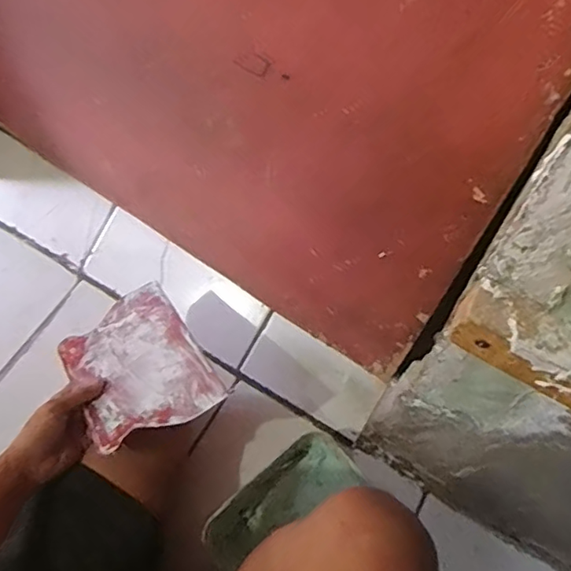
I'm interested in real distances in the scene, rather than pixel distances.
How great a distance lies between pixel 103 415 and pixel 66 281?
34.1 centimetres

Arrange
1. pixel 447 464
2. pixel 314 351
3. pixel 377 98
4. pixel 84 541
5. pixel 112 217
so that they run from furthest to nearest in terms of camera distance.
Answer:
pixel 112 217
pixel 314 351
pixel 447 464
pixel 84 541
pixel 377 98

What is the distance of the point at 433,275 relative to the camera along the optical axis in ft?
1.550

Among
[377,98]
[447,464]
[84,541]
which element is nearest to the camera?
[377,98]

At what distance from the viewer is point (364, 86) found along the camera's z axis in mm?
357

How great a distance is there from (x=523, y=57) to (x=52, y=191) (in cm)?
83.0

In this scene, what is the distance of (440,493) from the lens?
74.8cm

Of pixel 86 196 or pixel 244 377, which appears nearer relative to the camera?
pixel 244 377

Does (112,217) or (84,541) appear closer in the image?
(84,541)

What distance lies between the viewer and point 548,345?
288mm

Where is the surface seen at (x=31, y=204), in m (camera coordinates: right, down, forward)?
(-0.423, -0.134, 0.933)

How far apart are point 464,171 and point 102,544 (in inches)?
20.61

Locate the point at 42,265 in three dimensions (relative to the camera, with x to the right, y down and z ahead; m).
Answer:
(-0.391, -0.032, 0.905)

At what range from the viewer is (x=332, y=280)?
59.9 cm

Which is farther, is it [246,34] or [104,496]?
[104,496]

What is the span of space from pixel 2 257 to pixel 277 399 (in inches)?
19.96

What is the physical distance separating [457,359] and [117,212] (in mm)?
641

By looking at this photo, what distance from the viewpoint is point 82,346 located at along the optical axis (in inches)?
26.74

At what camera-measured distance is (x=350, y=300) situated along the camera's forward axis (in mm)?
615

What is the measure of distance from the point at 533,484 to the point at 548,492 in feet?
0.059

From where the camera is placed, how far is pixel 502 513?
69.2 cm

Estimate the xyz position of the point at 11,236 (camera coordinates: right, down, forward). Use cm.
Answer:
(-45.4, -8.1, 92.9)

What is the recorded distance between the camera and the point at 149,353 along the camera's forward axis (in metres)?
0.657
